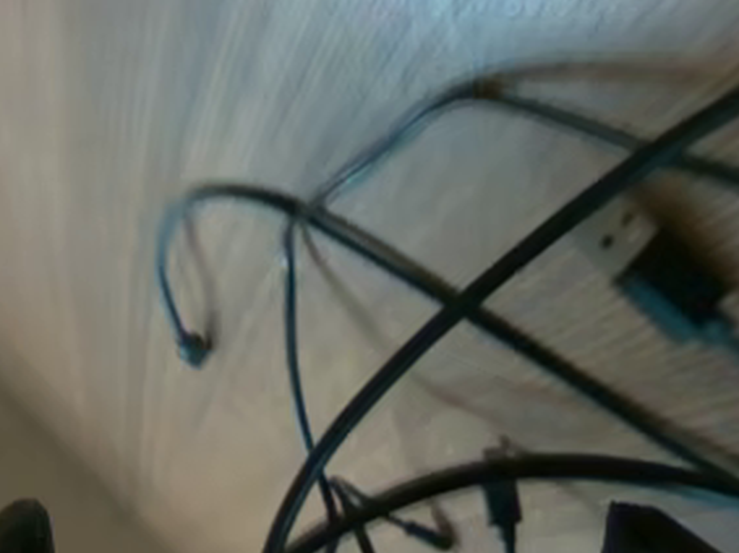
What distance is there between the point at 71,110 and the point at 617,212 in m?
0.20

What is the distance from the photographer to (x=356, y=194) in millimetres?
215

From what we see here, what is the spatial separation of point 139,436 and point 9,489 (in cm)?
43.7

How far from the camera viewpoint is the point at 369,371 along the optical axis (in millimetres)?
282

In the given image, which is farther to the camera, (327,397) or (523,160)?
(327,397)

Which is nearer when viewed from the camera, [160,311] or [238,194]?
[238,194]

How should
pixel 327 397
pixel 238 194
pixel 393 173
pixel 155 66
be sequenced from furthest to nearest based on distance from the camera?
pixel 327 397 → pixel 238 194 → pixel 155 66 → pixel 393 173

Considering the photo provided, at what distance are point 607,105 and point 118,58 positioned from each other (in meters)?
0.15

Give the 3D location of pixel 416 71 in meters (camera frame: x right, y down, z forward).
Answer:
(0.009, -0.042, 0.170)

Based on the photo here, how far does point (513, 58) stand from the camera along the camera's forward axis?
0.15 meters

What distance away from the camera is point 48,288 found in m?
0.47

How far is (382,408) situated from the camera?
0.973ft

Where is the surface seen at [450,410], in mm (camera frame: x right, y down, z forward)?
(25, 41, 267)

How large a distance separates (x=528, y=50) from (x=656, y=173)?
0.03m

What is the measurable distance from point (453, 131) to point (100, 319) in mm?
318

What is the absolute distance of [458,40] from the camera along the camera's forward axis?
157 millimetres

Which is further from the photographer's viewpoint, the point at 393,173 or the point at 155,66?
the point at 155,66

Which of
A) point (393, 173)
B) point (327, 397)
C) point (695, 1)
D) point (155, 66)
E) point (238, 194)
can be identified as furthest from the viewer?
point (327, 397)

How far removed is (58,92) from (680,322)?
21.5 cm

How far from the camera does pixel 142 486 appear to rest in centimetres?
73.6

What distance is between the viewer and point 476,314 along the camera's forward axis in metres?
0.22

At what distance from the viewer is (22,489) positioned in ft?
3.09

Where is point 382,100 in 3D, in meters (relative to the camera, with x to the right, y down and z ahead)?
(0.003, -0.038, 0.183)
